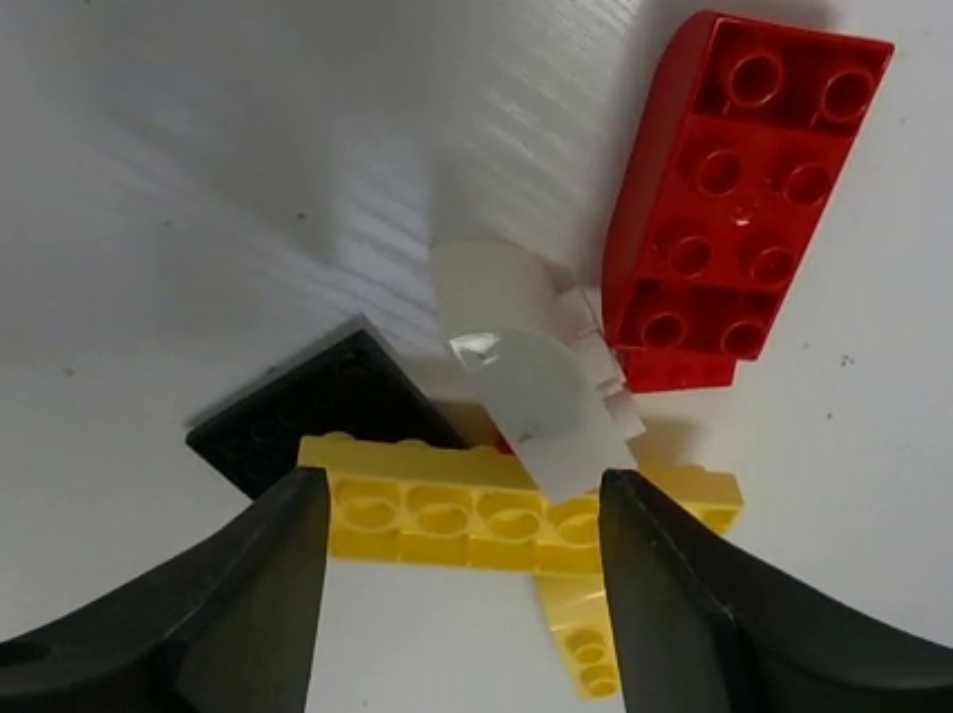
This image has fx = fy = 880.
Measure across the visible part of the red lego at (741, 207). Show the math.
Actual span ≈ 3.5 cm
Edges: (632, 159), (810, 238)
Span in pixels = sqrt((810 - 632)^2 + (238 - 159)^2) = 195 px
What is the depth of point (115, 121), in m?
0.151
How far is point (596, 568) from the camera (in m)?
0.204
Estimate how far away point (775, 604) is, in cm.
8.7
